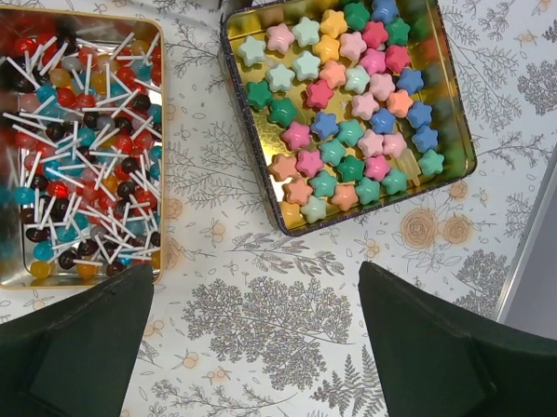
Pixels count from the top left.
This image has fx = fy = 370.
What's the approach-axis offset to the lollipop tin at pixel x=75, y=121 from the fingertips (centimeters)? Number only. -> 15.4
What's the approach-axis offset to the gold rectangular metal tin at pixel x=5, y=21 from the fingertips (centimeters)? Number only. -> 18.5
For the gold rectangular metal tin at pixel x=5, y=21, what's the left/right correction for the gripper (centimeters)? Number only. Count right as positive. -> -17.5
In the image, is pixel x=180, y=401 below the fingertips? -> yes
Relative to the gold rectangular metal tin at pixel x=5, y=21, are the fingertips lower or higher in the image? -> lower
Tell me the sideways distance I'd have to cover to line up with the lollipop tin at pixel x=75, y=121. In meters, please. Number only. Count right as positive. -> -0.138
